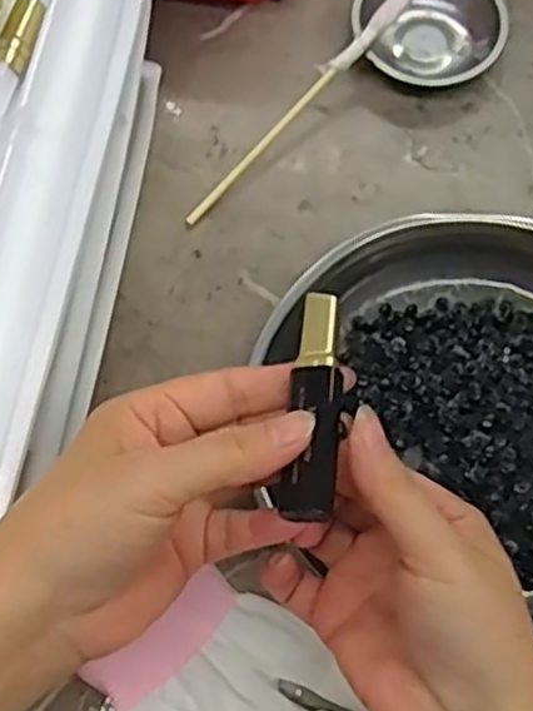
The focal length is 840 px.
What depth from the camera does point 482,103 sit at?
46.6cm

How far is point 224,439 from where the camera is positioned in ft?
0.883

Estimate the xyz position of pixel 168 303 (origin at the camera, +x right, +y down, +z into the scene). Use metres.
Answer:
(-0.049, -0.025, 0.423)

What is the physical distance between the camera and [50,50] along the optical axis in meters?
0.376

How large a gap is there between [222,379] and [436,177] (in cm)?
20.7

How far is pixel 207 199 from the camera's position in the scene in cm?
43.8

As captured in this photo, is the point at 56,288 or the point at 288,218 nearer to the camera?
the point at 56,288

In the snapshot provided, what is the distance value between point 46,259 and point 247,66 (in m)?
0.200

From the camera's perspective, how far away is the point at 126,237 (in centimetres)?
42.4

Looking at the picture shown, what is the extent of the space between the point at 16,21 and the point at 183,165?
0.348ft

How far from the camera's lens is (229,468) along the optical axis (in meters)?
0.265

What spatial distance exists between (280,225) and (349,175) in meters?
0.048

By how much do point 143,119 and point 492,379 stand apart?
0.225m

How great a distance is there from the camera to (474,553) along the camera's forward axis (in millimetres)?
270

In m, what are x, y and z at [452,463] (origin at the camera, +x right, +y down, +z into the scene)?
(0.087, 0.050, 0.385)

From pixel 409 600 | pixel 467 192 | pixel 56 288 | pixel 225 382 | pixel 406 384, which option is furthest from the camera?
pixel 467 192

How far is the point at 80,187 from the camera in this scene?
0.355 m

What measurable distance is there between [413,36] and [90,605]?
14.41 inches

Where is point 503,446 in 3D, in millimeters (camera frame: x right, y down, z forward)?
(112, 43, 388)

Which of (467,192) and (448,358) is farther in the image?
(467,192)

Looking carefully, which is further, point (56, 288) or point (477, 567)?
point (56, 288)

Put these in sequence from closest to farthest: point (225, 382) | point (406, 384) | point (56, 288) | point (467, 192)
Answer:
point (225, 382) → point (56, 288) → point (406, 384) → point (467, 192)

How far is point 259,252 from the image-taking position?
0.433 meters
